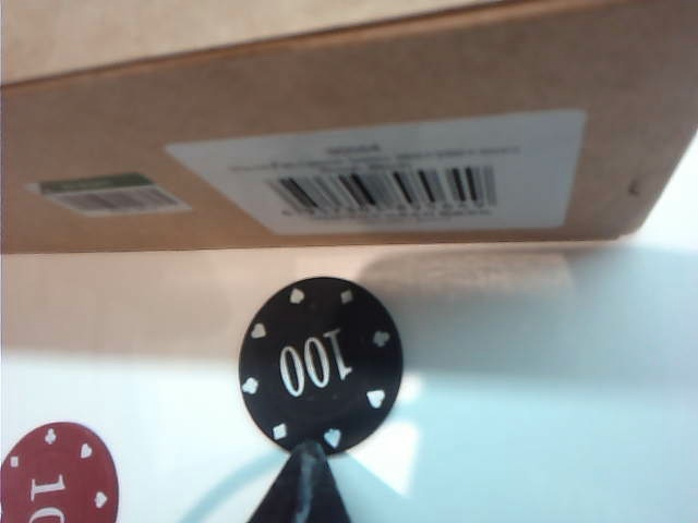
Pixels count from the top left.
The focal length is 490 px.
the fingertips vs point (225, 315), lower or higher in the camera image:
lower
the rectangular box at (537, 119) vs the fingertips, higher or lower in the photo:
higher
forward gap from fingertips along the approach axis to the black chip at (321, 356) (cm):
2.2
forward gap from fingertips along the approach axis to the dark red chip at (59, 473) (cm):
1.5
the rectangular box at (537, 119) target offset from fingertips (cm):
3.2 right, 6.4 up, 0.2 forward
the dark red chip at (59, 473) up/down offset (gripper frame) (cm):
2.9 down
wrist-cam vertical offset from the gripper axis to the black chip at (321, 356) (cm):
0.4 up
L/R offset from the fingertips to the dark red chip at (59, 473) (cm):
6.6 left
